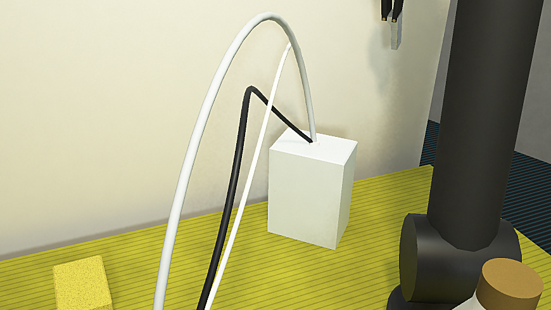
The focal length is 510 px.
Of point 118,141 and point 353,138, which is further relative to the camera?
point 353,138

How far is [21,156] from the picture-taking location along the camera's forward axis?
27.81 inches

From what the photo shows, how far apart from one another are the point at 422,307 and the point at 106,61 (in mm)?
506

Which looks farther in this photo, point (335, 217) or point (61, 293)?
point (335, 217)

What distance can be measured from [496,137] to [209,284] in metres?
0.30

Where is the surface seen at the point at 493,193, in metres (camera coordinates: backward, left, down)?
(-0.508, -0.216, 0.038)

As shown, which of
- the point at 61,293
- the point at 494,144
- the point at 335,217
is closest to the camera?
the point at 494,144

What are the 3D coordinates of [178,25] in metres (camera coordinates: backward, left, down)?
(-0.708, 0.133, -0.179)

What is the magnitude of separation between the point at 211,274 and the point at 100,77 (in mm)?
427

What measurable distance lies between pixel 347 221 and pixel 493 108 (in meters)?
0.37

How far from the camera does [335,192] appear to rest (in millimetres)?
709

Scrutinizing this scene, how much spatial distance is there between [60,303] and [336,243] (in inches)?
14.84

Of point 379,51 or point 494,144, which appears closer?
point 494,144

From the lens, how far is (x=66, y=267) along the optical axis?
2.218ft

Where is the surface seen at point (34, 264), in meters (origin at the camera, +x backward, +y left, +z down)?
(-0.718, 0.336, 0.152)

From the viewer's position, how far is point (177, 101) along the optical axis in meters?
0.76

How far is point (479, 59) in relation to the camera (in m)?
0.47

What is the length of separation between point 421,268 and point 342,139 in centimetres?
26.5

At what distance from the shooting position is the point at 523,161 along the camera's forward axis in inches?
101.92

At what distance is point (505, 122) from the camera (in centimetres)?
48.4

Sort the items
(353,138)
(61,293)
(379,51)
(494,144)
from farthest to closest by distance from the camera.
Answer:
(353,138) > (379,51) > (61,293) > (494,144)

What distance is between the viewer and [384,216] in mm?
835

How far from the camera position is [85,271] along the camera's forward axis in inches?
26.41
